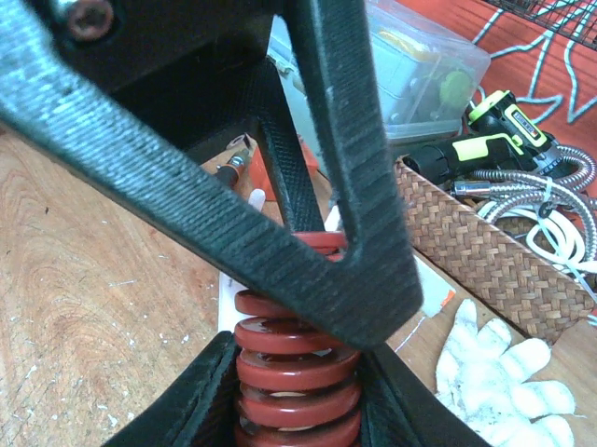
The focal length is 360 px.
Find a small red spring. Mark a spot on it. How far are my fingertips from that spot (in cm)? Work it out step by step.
Where the fingertips would meet: pixel (298, 346), depth ~ 9.6 cm
Small red spring: pixel (297, 400), depth ~ 7.3 cm
Ahead = object depth - fingertip depth = 7.3 - 9.6 = -2.3 cm
Right of the fingertips ~ -0.1 cm
Down from the fingertips ~ 0.3 cm
Total distance = sqrt(ahead**2 + right**2 + down**2) = sqrt((-2.3)**2 + (-0.1)**2 + 0.3**2) = 2.3 cm
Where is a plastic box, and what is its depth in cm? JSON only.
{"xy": [430, 70], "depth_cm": 40.9}
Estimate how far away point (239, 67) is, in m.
0.109
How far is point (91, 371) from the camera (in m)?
0.240
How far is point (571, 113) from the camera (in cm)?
48.6
